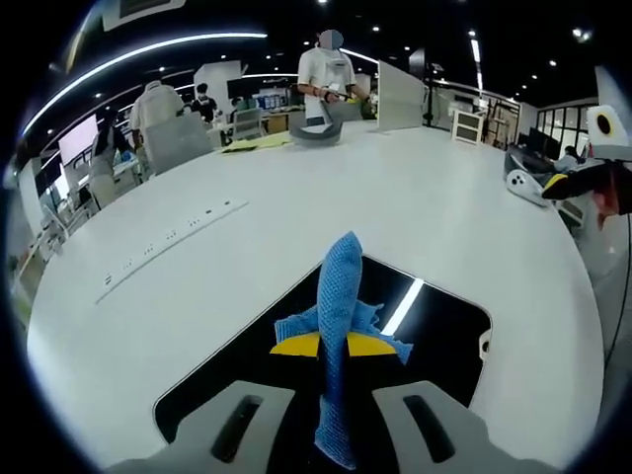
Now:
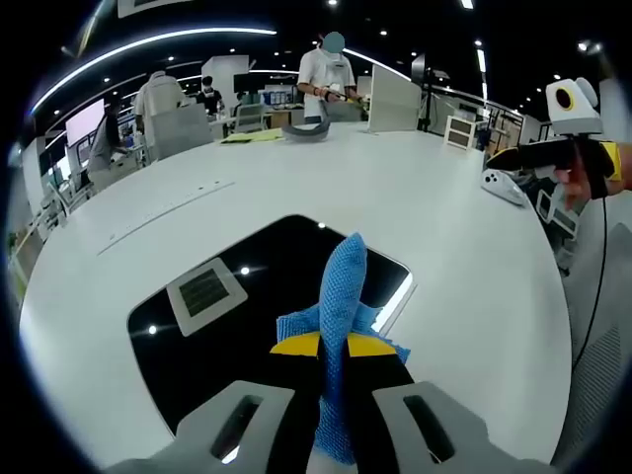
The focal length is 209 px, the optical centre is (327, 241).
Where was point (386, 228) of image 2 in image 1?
[445, 256]
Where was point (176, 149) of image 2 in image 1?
[174, 161]
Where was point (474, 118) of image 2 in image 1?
[471, 108]
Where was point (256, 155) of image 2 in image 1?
[265, 165]
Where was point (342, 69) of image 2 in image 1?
[342, 68]
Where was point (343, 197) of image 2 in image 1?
[386, 216]
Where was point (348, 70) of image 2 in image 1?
[349, 68]
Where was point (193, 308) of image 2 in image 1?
hidden
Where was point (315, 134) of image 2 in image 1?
[327, 138]
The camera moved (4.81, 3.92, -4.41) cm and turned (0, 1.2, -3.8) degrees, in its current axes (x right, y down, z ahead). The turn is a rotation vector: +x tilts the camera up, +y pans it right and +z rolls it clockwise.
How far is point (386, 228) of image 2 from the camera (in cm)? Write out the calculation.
In image 1: (445, 256)
Lens distortion: too large to triangulate
Depth ~ 24.1 cm
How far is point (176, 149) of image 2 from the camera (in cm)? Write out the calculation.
In image 1: (174, 161)
Lens distortion: too large to triangulate
Depth ~ 103.4 cm
